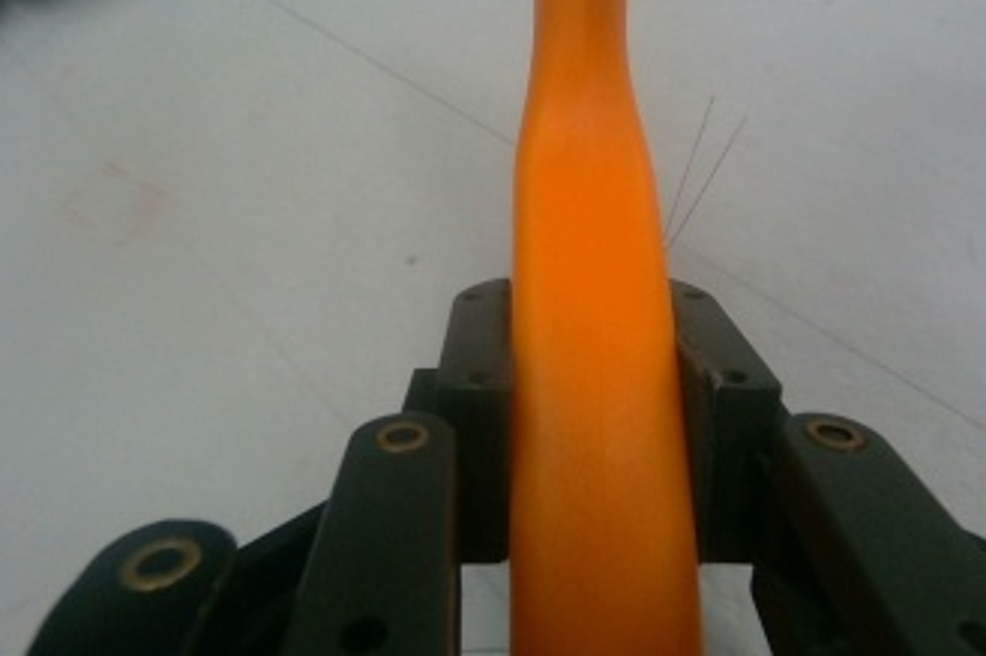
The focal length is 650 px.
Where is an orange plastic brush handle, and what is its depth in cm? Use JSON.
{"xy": [603, 513], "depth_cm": 7.5}
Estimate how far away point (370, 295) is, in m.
0.189
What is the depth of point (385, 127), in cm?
21.7
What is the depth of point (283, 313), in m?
0.195
